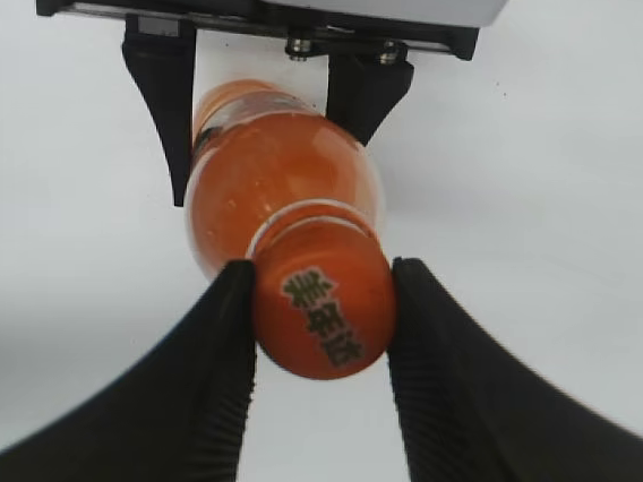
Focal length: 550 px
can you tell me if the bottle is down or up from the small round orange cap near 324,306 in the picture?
up
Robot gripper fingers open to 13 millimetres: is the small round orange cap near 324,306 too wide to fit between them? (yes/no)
Yes
